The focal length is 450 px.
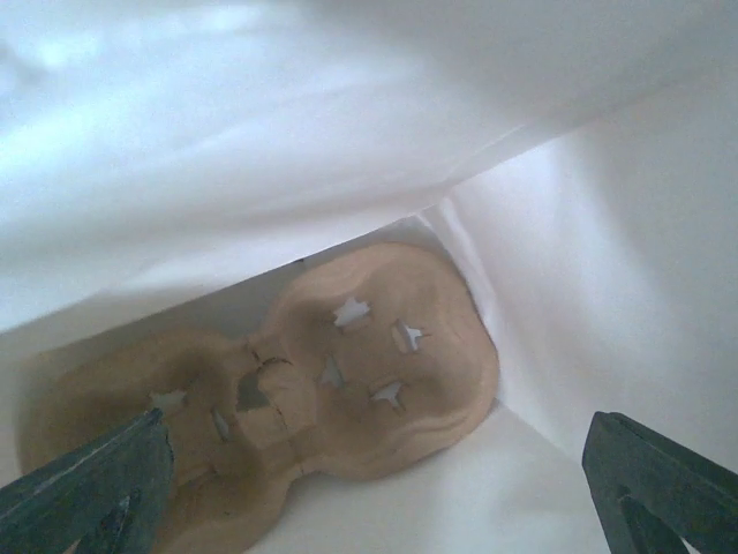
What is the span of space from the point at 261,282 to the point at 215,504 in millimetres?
113

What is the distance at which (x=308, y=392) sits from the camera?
222 mm

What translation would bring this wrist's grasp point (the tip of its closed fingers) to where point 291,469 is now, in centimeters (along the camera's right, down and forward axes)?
(-3.8, 5.8, 12.1)

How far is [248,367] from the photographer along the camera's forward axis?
8.98 inches

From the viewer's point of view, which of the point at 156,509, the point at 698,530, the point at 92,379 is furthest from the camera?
the point at 92,379

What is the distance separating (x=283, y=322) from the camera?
23.2 cm

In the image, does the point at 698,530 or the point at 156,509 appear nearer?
the point at 698,530

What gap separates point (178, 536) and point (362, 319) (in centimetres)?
13.7

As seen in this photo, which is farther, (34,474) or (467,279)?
(467,279)

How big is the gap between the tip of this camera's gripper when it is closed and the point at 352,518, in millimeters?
135

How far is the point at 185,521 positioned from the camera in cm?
21.1

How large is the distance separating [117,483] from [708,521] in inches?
3.58

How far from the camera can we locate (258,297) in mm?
250

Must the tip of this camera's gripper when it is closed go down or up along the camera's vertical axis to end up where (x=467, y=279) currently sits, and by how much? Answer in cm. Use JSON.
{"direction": "up", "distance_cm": 3.3}

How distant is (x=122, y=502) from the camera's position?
0.08 meters

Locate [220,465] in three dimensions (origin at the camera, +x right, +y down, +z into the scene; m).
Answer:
(-0.076, 0.099, 0.238)

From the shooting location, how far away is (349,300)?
0.821 ft

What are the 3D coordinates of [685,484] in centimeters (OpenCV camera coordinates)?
(4.7, 3.0, 6.5)

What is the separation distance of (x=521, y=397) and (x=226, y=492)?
153 mm

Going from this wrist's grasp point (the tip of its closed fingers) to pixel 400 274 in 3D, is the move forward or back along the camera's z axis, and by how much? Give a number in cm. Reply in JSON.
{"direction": "forward", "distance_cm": 14.9}

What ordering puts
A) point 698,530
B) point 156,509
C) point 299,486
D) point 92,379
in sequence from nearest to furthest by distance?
point 698,530
point 156,509
point 92,379
point 299,486

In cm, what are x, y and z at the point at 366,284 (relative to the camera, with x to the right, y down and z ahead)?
(0.1, 0.3, 24.6)

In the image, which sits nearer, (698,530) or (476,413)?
(698,530)

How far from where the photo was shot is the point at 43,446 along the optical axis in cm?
20.1

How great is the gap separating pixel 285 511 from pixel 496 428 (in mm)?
112

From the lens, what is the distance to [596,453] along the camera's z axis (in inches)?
3.54

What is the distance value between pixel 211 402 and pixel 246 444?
3.1 cm
